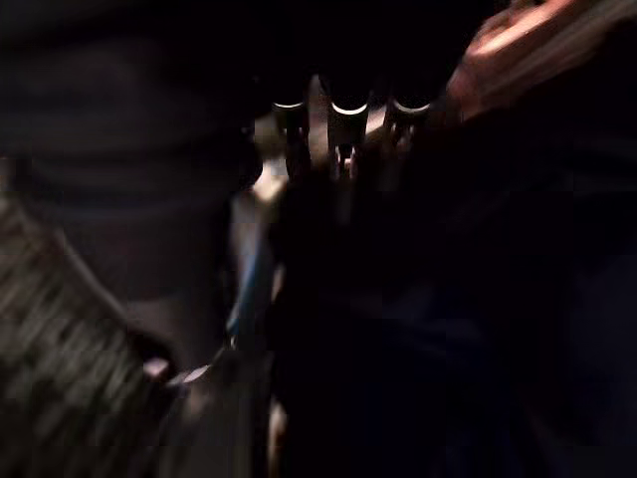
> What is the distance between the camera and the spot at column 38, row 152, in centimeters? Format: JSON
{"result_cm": 6.6}
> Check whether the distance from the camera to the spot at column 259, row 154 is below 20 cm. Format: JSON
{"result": true}
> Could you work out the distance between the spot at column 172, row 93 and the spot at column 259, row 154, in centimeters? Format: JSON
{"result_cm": 3.2}
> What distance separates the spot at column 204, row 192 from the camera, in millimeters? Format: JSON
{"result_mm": 78}
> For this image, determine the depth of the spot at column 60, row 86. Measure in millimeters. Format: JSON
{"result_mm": 53}
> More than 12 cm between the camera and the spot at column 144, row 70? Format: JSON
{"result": false}
